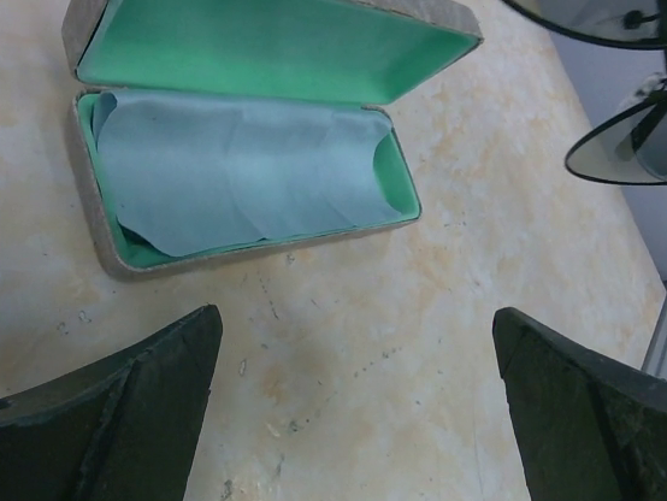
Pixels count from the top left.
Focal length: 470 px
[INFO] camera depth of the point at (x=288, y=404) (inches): 7.5
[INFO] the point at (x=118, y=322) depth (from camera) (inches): 6.3
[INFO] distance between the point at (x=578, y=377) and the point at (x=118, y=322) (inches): 5.5
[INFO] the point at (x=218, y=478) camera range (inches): 6.5
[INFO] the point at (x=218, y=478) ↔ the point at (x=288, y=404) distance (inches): 1.5
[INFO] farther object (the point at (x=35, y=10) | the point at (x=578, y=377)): point at (x=35, y=10)
